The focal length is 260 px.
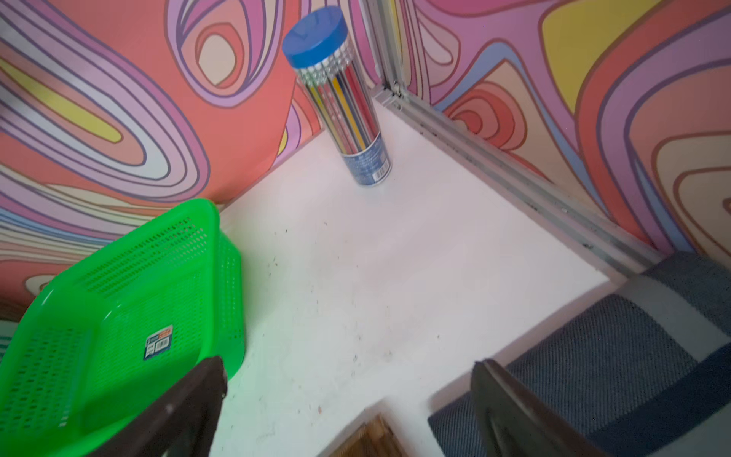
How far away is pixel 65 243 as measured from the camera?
17.62 inches

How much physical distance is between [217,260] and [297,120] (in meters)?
0.32

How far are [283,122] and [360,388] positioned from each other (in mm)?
449

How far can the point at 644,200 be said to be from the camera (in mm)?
251

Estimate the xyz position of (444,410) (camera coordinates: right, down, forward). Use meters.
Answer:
(0.082, 0.154, 0.232)

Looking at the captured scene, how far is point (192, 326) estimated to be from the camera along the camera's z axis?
0.40 meters

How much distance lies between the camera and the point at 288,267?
39.3 cm

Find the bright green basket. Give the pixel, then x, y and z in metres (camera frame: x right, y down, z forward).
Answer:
(231, 256), at (-0.188, 0.041, 0.393)

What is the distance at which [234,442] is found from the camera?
301mm

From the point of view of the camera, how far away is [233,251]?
406 millimetres

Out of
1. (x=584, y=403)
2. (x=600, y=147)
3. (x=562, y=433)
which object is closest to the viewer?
(x=562, y=433)

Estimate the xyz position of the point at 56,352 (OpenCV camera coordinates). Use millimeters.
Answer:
(-490, 191, 420)

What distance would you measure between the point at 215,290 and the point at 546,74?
16.46 inches

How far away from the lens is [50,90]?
0.34 meters

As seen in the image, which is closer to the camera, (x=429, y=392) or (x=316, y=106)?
(x=429, y=392)

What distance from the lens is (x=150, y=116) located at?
0.40 meters

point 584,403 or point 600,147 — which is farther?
point 600,147

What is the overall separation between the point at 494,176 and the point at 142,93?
0.53 m
